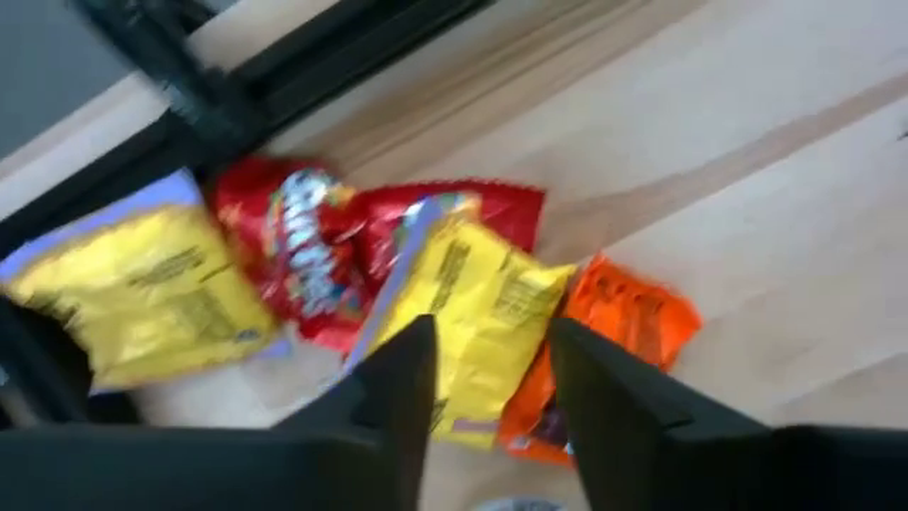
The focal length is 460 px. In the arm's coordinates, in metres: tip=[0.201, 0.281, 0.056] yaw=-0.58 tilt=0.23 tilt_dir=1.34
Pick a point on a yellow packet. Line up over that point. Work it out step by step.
Yellow packet: at (483, 307)
Spot straight below the gripper: (498, 307)
Offset right in the picture ≈ -0.004 m
Offset up in the picture ≈ -0.001 m
Picture right, in the arm's axes = (cos(yaw), sin(yaw)) = (cos(-0.58), sin(-0.58)) = (0.836, -0.548)
Picture up, in the arm's axes = (-sin(yaw), cos(yaw)) = (0.548, 0.836)
Move = offset right · picture right + offset up · picture up = -0.004 · (0.836, -0.548) + (-0.001) · (0.548, 0.836) = (-0.004, 0.001) m
New position = tip + move = (0.201, 0.281) + (-0.004, 0.001) = (0.197, 0.282) m
Distance to move = √((-0.004)² + 0.001²) = 0.004 m
Lined up to begin with (within 0.02 m)? 0.004 < 0.02, so yes
